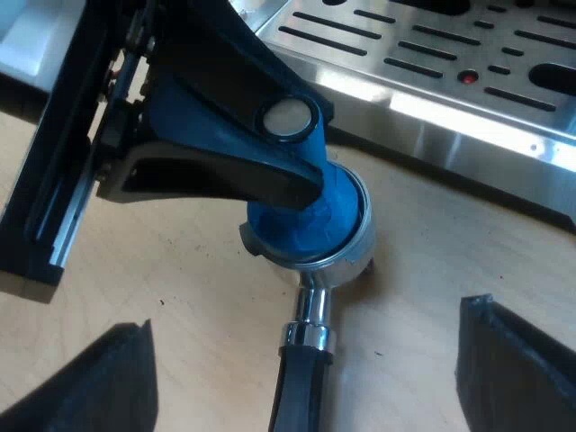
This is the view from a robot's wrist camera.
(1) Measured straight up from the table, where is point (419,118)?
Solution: 51 mm.
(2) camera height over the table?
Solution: 268 mm.
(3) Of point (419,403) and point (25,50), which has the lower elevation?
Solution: Point (419,403).
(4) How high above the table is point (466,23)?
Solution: 56 mm.
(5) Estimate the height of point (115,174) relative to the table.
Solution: 150 mm.
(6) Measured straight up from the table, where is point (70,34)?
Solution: 187 mm.
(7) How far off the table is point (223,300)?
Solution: 0 mm.
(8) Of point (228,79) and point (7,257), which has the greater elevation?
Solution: Point (7,257).
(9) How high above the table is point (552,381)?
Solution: 187 mm.
